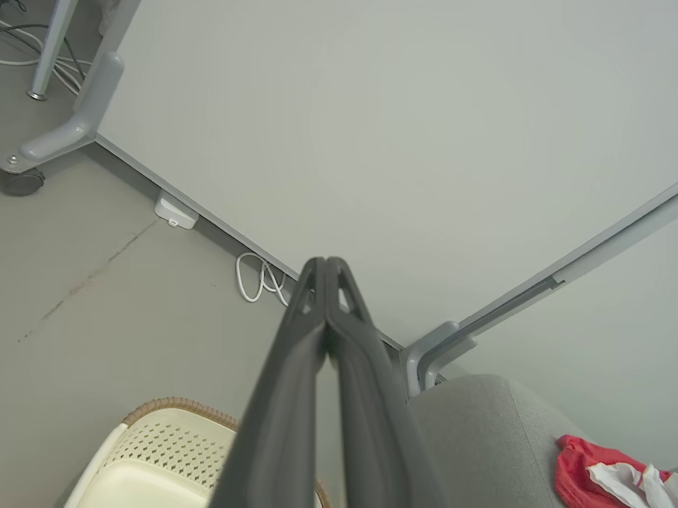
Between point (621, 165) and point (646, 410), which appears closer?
point (621, 165)

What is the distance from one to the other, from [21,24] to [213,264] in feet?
2.703

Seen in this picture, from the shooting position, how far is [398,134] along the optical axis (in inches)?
25.79

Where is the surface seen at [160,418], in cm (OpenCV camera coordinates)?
(-21.0, 19.4, 40.5)

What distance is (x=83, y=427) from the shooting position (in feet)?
1.476

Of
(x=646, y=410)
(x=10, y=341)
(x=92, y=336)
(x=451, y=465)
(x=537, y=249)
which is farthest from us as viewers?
(x=646, y=410)

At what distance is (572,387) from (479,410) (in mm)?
618

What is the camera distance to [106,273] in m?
0.604

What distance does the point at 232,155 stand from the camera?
69.9 cm

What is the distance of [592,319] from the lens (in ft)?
2.881

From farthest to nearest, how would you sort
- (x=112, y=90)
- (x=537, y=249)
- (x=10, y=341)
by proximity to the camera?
(x=537, y=249)
(x=112, y=90)
(x=10, y=341)

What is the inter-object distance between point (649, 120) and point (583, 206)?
0.620 feet

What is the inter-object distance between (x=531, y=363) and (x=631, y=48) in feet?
2.596

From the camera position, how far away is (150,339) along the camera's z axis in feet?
1.925

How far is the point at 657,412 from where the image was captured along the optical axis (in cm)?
106.2

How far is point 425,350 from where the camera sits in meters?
0.976

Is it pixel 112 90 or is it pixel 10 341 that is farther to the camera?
pixel 112 90

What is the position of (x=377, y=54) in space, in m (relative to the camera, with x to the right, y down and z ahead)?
(0.067, -0.345, 0.582)

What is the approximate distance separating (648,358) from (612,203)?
1.770 feet

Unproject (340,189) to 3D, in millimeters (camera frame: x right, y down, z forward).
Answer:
(3, -138, 727)

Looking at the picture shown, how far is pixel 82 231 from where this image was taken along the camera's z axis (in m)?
0.620

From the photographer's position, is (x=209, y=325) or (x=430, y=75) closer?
(x=430, y=75)

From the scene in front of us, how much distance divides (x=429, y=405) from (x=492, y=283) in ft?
1.089
